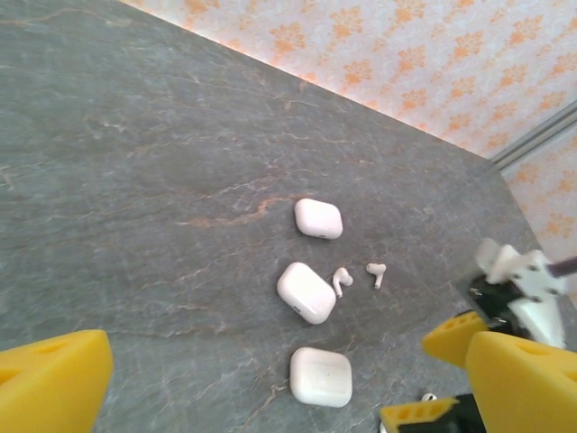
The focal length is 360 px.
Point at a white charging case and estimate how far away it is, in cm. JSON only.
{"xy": [301, 288], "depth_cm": 33.7}
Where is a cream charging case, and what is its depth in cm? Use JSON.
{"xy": [321, 373], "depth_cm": 30.0}
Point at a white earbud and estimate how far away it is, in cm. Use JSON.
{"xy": [377, 270], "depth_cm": 41.8}
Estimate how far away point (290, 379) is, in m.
0.30
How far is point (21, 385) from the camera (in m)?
0.07
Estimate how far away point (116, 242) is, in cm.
29.0
